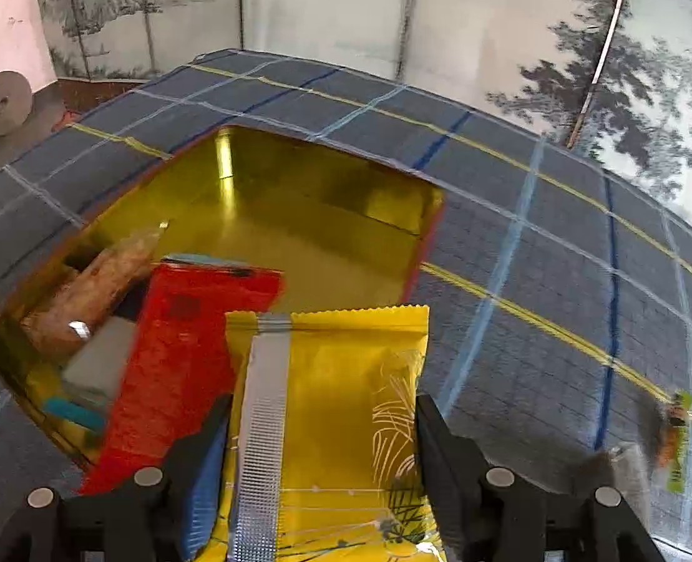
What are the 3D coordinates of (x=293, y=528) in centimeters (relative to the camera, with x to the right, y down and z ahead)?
(-1.2, 5.9, 7.7)

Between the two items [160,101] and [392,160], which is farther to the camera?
[160,101]

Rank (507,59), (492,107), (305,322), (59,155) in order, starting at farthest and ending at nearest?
(492,107) → (507,59) → (59,155) → (305,322)

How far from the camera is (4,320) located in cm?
13.9

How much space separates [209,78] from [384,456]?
54.9cm

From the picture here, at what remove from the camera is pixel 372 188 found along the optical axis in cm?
25.8

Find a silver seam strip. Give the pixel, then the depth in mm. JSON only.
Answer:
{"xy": [259, 451], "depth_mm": 90}

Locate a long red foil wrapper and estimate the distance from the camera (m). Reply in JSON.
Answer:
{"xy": [181, 362], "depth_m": 0.130}

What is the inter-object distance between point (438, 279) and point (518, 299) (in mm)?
59

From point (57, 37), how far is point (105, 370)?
2.160 metres

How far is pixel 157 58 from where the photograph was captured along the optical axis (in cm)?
117.1

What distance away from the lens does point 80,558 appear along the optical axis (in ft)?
0.164

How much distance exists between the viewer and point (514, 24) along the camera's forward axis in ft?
2.246

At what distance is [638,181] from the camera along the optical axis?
30.07 inches

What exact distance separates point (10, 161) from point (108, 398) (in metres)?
0.421

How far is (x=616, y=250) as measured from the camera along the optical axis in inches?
11.99

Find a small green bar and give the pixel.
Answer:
(677, 450)

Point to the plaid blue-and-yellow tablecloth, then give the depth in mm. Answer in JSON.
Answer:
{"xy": [549, 269], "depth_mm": 270}

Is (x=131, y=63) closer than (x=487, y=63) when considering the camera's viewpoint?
No

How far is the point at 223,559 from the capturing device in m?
0.068

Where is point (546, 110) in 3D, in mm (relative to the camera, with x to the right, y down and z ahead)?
(493, -421, 780)
